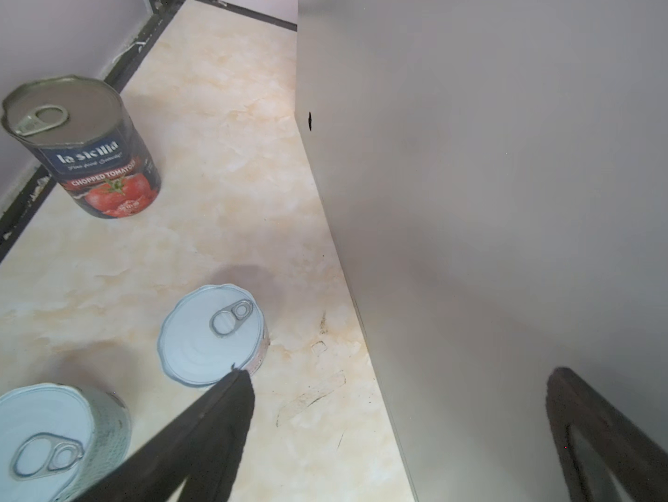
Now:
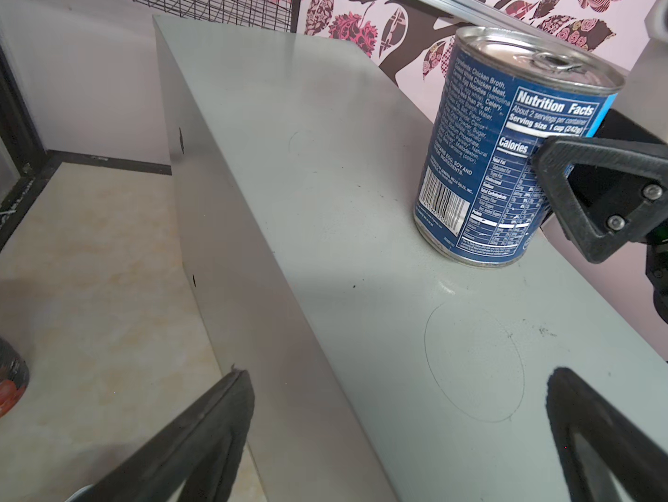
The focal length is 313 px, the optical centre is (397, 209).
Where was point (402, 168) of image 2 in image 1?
out of view
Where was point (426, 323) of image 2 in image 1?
out of view
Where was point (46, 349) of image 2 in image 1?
[174, 164]
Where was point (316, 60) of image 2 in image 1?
out of view
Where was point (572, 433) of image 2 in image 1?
on the gripper
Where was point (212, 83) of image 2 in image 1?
out of view
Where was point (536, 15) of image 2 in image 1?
out of view
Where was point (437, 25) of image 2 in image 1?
out of view
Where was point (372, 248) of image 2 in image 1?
out of view
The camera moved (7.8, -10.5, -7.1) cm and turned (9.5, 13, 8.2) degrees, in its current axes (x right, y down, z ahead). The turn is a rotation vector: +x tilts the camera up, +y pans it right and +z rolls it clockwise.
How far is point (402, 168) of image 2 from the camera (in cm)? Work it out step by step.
In image 1: out of view, so can't triangulate
Depth ≈ 25.7 cm
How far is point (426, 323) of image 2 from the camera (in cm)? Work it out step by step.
In image 1: out of view, so can't triangulate
Depth ≈ 17.1 cm
